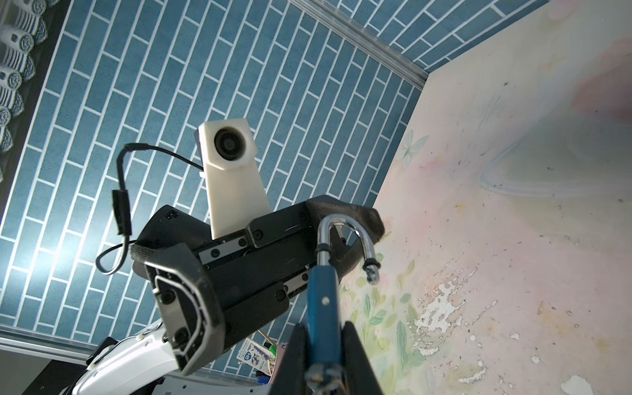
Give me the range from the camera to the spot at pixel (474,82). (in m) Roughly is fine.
0.44
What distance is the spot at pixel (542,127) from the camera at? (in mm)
294
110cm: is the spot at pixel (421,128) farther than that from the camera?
No
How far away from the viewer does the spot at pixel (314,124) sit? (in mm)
633
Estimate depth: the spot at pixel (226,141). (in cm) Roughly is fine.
15
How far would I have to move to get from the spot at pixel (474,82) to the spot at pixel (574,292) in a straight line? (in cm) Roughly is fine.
39
